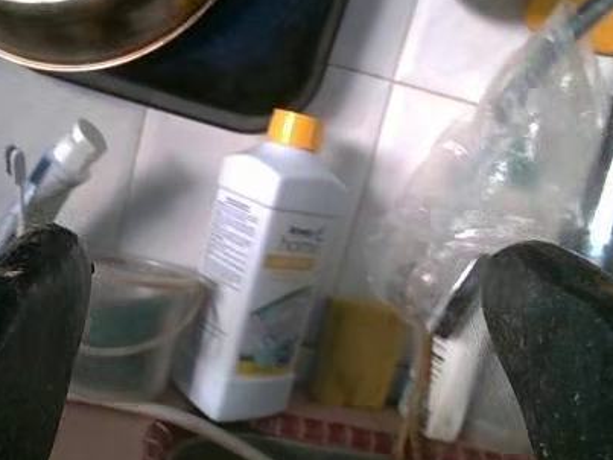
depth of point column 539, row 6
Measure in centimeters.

52.0 centimeters, roughly.

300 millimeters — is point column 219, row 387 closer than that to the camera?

no

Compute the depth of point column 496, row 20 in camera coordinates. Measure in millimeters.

Close to 530 millimeters.

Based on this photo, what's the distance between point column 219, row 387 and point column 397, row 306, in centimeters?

Estimated: 15.4 centimeters.

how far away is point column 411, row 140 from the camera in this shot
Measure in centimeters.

Looks like 53.5 centimeters.

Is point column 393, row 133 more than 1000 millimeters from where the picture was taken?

no

